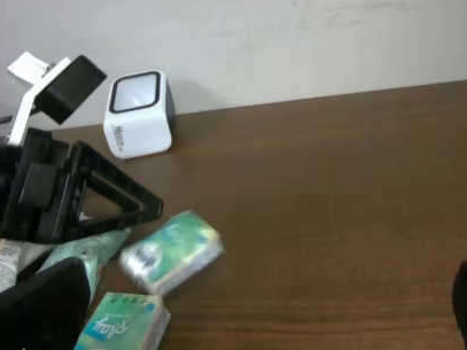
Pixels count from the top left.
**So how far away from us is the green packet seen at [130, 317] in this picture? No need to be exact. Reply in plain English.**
The depth at the green packet seen at [130, 317] is 265 mm.

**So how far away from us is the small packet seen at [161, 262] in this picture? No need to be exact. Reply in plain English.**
The depth at the small packet seen at [161, 262] is 309 mm.

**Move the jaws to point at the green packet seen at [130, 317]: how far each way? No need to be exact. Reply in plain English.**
Centering the claw on the green packet seen at [130, 317] means moving it 100 mm left and 153 mm down.

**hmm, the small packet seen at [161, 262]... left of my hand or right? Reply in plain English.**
Measured against the claw, the small packet seen at [161, 262] lies left.

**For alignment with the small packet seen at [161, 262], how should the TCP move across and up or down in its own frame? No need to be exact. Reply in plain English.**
To center the small packet seen at [161, 262] on the tool axis, the gripper moves 90 mm left and 148 mm down.

